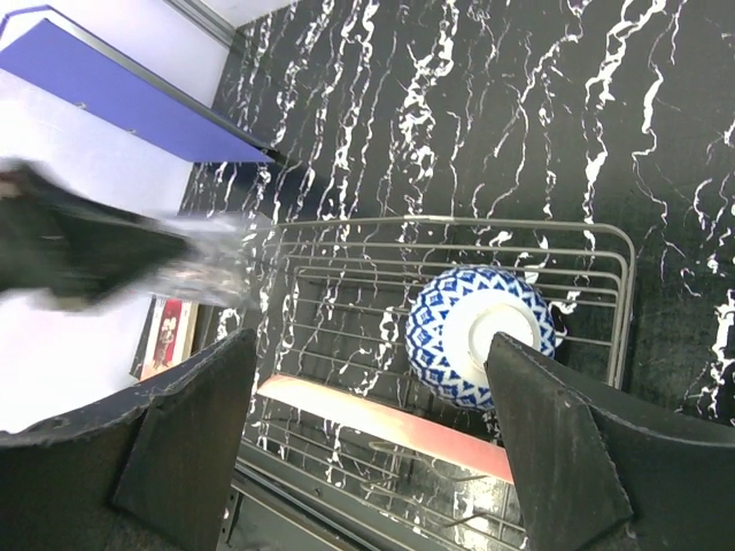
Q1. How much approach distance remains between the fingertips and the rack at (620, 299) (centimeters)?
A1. That'd be 13.8 cm.

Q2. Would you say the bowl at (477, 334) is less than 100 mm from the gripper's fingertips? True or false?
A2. false

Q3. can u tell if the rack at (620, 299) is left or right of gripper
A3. Right, as far as I can tell.

